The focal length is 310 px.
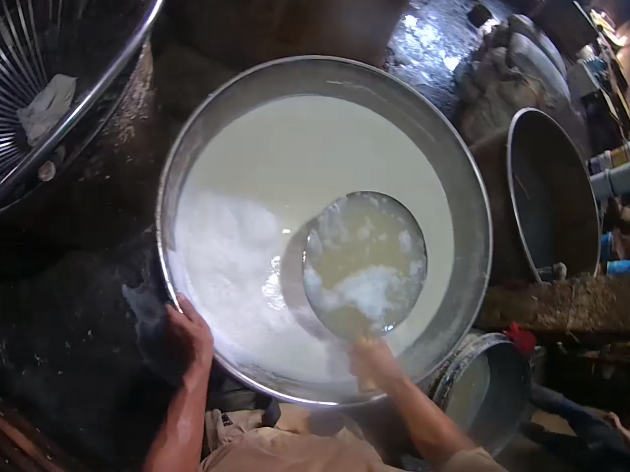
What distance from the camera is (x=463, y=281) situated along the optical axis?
0.757 m

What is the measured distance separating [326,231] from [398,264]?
174mm

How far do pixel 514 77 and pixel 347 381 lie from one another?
184.1 cm

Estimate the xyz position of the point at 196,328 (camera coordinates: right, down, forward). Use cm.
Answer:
(-19.1, 15.1, 46.1)

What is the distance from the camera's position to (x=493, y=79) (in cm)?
154.8

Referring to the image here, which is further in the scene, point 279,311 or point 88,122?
point 279,311

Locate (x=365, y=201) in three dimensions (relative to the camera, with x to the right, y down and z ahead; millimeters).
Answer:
(98, -67, 598)

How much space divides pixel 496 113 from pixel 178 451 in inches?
79.18

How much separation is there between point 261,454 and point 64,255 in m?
1.220

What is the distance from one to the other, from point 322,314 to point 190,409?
28.5 centimetres

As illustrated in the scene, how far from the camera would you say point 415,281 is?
0.636m

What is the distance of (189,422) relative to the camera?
14.21 inches

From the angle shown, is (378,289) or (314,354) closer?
(378,289)

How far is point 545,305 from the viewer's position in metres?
0.669

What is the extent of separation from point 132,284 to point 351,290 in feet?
3.266

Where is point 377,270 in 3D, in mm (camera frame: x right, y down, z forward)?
(123, 68, 602)

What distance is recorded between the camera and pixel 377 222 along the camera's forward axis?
0.613 m

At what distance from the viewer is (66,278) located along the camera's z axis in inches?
39.40

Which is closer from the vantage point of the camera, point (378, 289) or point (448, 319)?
point (378, 289)

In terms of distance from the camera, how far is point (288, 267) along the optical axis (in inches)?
27.99

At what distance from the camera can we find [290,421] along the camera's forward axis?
452mm
